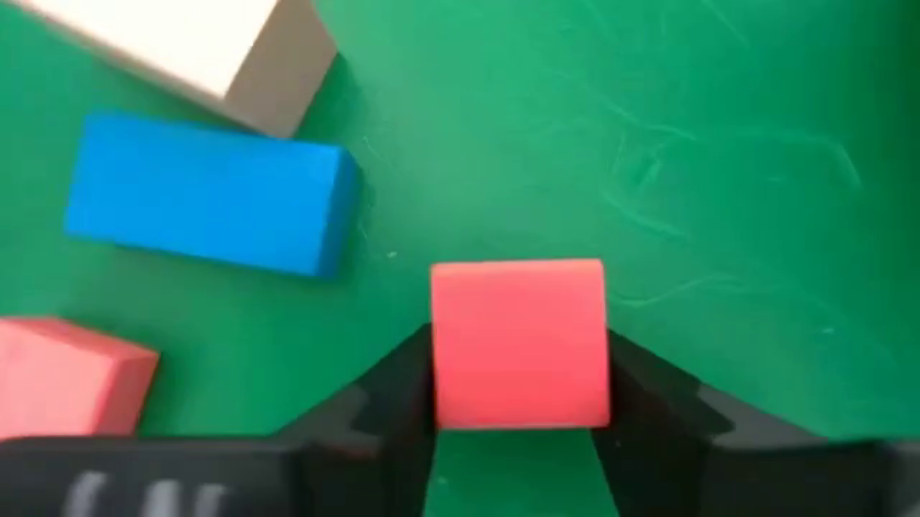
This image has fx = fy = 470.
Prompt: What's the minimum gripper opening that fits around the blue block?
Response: The width across the blue block works out to 0.03 meters.

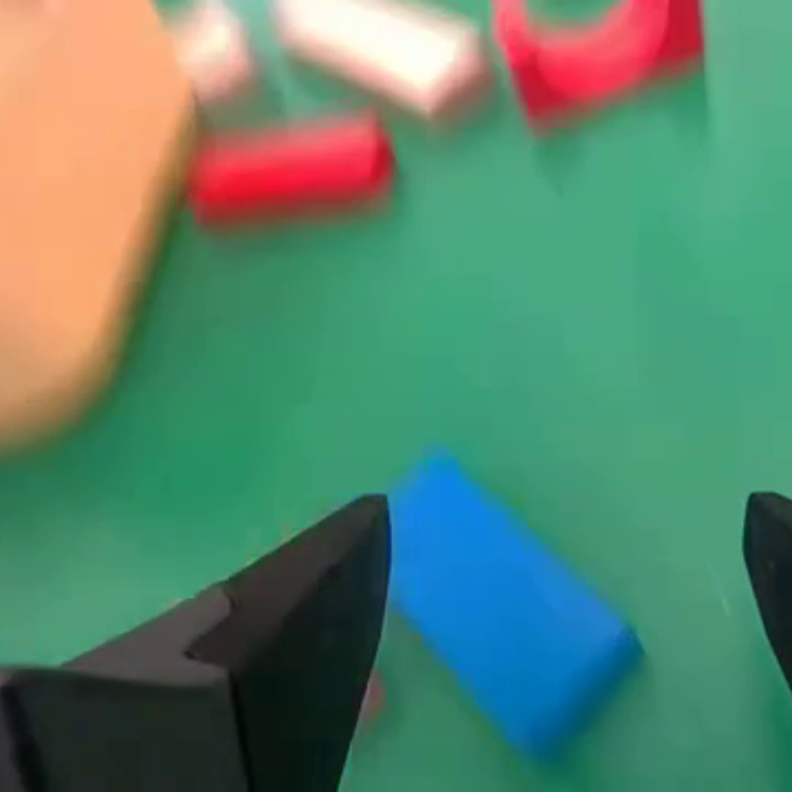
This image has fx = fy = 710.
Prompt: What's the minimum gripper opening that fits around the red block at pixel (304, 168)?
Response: The width across the red block at pixel (304, 168) works out to 0.03 meters.

